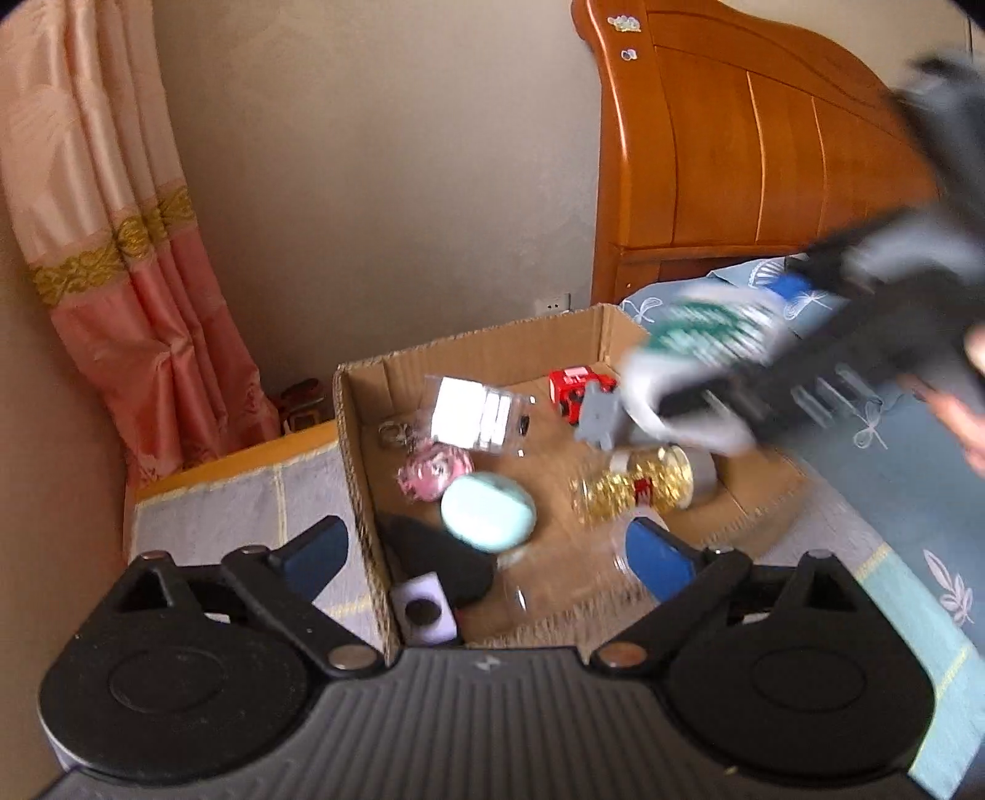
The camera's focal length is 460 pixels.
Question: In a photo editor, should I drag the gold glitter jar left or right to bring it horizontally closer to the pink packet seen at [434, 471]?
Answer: left

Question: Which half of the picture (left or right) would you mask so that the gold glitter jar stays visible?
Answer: left

